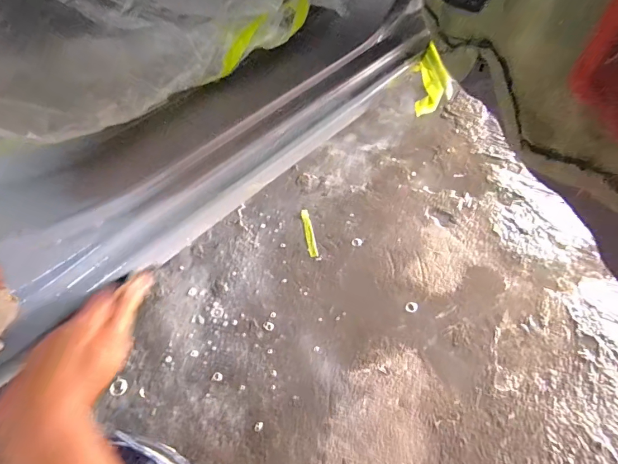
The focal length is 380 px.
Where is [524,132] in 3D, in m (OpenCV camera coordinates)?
(0.194, -0.089, 0.337)

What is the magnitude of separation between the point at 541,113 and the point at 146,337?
65.6 centimetres

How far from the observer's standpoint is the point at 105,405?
594 mm

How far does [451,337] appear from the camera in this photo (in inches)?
26.34

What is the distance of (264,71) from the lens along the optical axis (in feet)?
1.67

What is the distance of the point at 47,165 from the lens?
1.114 ft

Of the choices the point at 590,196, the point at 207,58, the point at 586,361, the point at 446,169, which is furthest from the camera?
the point at 446,169

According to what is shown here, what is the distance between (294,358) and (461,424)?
0.28 m

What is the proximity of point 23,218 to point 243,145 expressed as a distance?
22.1 centimetres

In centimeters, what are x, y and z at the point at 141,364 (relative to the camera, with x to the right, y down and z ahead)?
(-28.2, 22.4, 63.4)

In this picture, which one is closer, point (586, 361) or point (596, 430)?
point (596, 430)

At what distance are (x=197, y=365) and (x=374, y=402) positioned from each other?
0.30 metres

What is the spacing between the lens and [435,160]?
3.044ft

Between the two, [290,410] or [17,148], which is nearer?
[17,148]

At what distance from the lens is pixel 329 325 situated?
67.9 centimetres

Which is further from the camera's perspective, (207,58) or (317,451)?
(317,451)

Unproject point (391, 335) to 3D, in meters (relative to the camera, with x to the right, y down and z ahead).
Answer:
(0.147, 0.184, 0.671)

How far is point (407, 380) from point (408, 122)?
2.196ft

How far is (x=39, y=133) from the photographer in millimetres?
322

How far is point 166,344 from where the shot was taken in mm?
652

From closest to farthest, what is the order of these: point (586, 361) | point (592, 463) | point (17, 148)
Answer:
1. point (17, 148)
2. point (592, 463)
3. point (586, 361)

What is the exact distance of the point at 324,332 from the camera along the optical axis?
671 mm

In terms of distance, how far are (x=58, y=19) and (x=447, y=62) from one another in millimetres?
406
